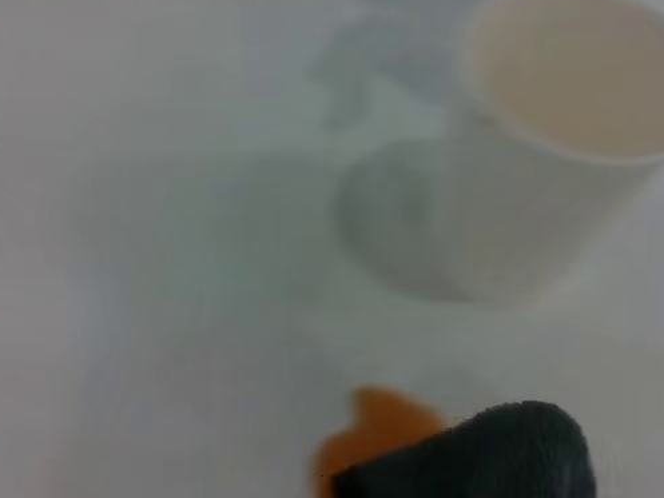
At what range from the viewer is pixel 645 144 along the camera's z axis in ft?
0.72

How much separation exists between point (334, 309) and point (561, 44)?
10.3 cm

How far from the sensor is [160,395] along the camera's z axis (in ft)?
0.76

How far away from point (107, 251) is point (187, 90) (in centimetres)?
8.0

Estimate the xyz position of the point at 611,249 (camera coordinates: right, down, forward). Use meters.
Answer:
(0.098, 0.000, 0.289)

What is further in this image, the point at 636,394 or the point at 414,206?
the point at 414,206

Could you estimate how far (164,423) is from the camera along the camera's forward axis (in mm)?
227

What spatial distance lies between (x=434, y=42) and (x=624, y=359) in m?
0.16

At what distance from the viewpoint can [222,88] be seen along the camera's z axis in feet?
1.02

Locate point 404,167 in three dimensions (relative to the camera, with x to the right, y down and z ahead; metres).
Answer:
(0.026, -0.030, 0.299)

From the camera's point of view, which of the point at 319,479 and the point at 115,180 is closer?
the point at 319,479

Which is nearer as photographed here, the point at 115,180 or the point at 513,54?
the point at 513,54

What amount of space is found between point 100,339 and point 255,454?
0.06m

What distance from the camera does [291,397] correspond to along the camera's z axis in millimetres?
237

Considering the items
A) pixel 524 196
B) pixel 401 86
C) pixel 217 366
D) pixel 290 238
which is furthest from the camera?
pixel 401 86

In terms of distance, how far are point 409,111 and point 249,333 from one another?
0.12 m

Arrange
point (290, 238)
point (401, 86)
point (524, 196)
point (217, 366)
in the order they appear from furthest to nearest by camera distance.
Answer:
point (401, 86) → point (290, 238) → point (217, 366) → point (524, 196)

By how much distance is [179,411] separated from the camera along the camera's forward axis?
0.23 m

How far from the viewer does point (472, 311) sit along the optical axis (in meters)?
0.27

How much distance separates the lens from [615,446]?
0.24m

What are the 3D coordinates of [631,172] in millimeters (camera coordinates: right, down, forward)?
(72, -18, 199)

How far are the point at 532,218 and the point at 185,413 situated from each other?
0.11 m

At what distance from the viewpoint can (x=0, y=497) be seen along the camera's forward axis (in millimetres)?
209
